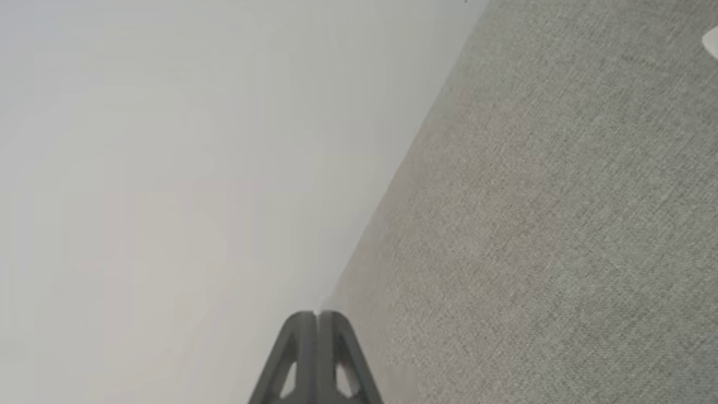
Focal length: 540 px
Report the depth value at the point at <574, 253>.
~20.7 cm.
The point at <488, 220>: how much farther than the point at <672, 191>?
~8.4 cm.
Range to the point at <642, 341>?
~17.1 cm.
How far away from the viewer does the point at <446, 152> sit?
~33.9 cm.
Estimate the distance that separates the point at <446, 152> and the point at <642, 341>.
~18.6 cm.
